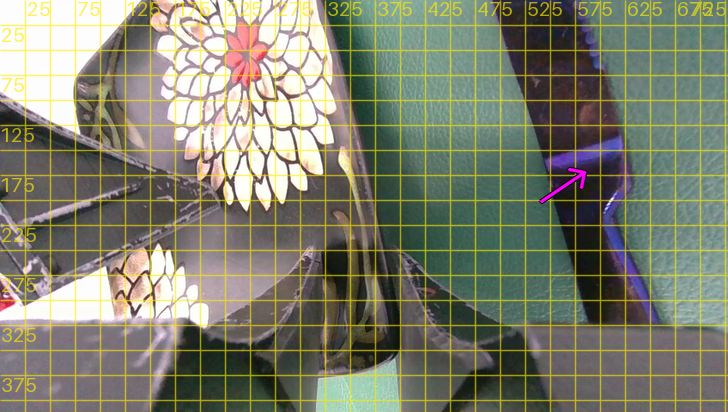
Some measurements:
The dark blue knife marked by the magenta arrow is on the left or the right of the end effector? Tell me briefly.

Confirmed: right.

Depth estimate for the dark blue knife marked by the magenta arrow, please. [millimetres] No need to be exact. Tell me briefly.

About 101 millimetres.

